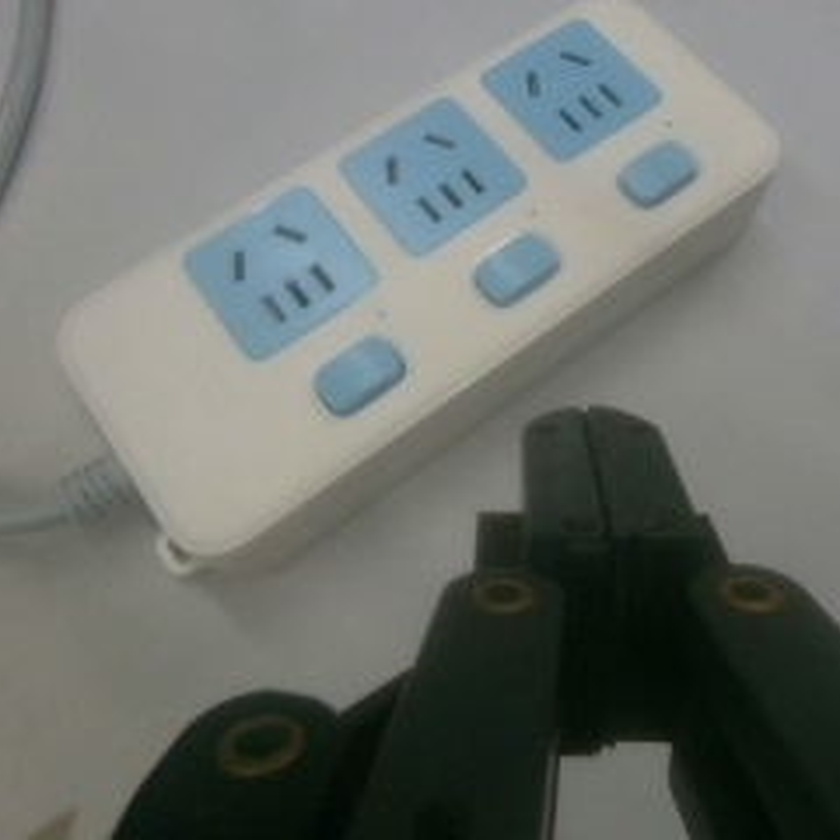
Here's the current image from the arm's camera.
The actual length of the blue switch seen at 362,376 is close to 0.019 meters.
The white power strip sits 0.167 meters from the camera.
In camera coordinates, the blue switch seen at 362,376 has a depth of 0.160 meters.
